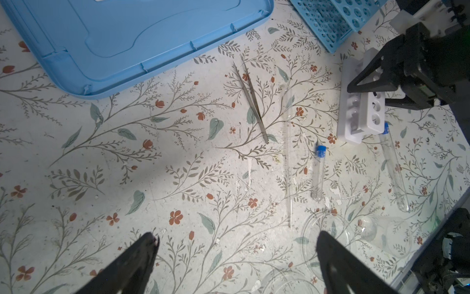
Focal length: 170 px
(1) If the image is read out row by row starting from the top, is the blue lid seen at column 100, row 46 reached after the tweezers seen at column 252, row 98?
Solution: no
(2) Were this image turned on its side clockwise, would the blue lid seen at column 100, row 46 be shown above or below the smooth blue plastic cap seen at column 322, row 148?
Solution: above
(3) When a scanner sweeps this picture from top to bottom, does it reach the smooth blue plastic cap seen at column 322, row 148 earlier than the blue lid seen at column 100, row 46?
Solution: no
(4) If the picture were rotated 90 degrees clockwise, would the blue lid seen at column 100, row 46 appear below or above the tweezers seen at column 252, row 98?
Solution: above
